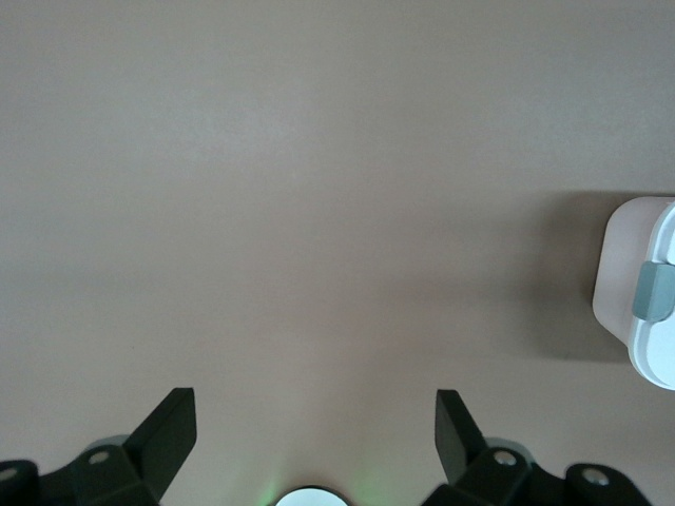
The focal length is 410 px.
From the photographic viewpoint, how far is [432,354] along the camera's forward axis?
0.63 m

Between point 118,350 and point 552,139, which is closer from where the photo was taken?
point 552,139

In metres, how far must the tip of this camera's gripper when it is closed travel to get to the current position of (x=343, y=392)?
0.51

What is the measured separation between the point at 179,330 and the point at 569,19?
2.294ft

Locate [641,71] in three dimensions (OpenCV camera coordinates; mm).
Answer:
(394, -244, 530)

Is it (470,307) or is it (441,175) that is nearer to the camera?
(441,175)

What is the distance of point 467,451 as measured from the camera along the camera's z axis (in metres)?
0.11

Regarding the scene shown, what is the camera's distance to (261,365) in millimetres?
645

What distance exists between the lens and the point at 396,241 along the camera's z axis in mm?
594

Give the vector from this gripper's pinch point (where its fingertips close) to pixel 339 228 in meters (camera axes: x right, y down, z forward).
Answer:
(0.008, -0.105, 0.429)

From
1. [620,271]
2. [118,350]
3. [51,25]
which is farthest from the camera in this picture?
[118,350]

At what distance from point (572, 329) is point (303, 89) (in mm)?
525

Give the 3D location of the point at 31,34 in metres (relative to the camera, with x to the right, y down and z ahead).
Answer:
(-0.423, -0.305, 0.556)

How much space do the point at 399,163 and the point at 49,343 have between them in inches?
24.41

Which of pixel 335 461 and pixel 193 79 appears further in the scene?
pixel 335 461

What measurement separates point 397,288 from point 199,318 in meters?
0.31

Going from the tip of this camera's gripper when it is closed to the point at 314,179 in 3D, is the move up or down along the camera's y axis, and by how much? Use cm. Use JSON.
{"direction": "up", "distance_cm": 17.3}

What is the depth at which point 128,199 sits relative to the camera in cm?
59.8

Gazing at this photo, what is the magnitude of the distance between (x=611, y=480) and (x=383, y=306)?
0.52 m

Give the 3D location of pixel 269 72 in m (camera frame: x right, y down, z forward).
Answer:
(-0.097, -0.252, 0.552)

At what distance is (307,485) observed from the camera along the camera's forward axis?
69.0cm

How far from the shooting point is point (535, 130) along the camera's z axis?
552 mm

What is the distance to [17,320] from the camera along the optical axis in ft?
2.13

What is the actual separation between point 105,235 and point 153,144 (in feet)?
0.52

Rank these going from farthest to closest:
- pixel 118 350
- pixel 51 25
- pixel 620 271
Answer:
pixel 118 350 > pixel 51 25 > pixel 620 271

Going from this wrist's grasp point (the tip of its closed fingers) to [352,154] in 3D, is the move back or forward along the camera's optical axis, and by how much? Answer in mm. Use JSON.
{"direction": "forward", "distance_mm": 406}

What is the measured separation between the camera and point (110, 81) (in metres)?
0.56
